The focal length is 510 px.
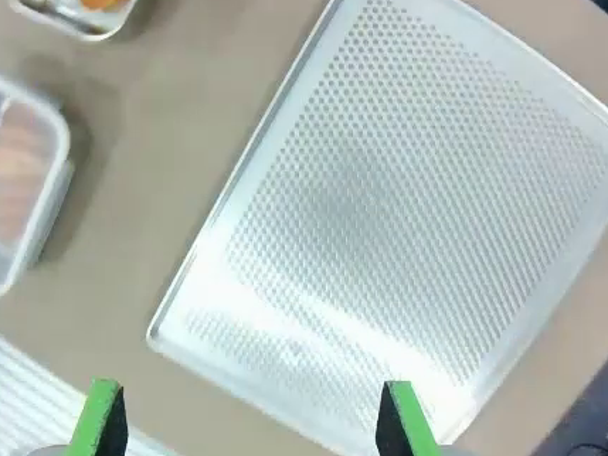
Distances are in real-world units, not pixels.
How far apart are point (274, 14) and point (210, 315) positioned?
0.898ft

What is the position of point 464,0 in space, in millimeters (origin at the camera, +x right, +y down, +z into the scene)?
(138, -192, 393)

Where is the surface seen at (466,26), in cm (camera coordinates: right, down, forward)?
(14.0, -17.0, 39.7)

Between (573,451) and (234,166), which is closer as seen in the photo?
(234,166)

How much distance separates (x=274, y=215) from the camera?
17.38 inches

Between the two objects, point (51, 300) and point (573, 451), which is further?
point (573, 451)

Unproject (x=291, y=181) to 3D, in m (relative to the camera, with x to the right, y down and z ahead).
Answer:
(-0.010, -0.039, 0.435)

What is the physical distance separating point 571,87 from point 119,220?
0.42 metres

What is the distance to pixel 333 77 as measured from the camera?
1.360 ft

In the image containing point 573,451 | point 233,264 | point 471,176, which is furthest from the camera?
point 573,451

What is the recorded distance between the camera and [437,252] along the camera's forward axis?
0.44 metres

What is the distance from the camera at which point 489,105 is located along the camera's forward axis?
16.11 inches

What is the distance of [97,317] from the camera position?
0.48 m

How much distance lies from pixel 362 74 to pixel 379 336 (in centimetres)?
22.9

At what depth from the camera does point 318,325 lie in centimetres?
45.7

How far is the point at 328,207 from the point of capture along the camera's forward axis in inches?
17.18

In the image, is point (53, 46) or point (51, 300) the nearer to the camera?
point (53, 46)

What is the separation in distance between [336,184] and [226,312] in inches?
6.03

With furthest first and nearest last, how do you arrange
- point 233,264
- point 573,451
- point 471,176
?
1. point 573,451
2. point 233,264
3. point 471,176

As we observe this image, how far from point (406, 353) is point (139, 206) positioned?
0.912 ft

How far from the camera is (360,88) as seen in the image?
16.34 inches

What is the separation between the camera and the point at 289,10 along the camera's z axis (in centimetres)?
40.7

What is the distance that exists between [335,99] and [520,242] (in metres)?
0.20
